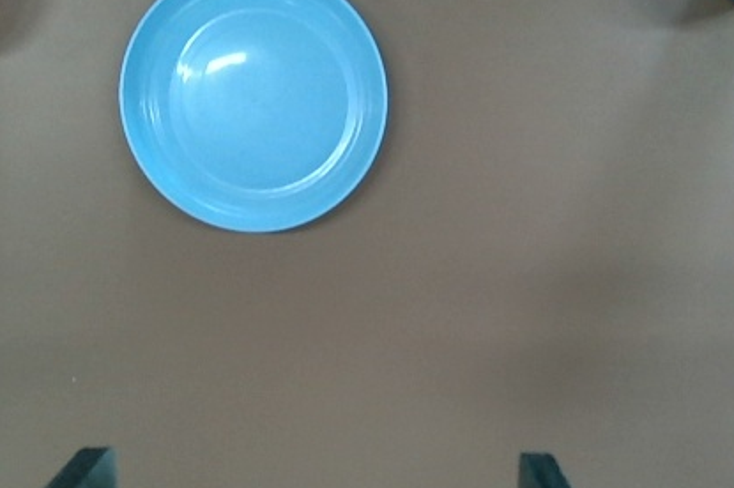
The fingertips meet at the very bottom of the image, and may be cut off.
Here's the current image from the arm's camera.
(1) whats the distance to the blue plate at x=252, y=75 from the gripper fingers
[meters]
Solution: About 0.408 m.
